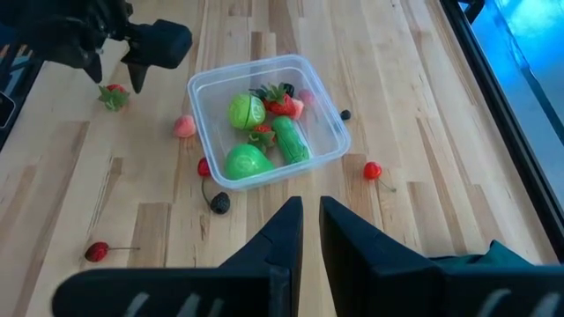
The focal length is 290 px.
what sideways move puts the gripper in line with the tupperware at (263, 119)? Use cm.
left: 4.1 centimetres
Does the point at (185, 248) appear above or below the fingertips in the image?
below
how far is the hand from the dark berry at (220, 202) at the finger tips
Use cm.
26.0 centimetres
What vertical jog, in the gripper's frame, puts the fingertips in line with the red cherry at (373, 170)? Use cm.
down: 9.4 centimetres
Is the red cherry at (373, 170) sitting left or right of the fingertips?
right
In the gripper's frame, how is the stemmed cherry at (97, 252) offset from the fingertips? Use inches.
left: 8.6 inches, down: 5.9 inches, forward: 6.3 inches
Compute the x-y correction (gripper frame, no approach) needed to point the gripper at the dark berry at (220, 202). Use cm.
left: 9.0 centimetres, down: 11.7 centimetres
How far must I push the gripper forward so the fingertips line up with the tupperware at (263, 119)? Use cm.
30.0 centimetres
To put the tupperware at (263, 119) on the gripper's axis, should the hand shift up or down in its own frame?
down
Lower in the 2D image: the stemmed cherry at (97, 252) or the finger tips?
the stemmed cherry at (97, 252)
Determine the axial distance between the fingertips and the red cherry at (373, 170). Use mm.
262 millimetres
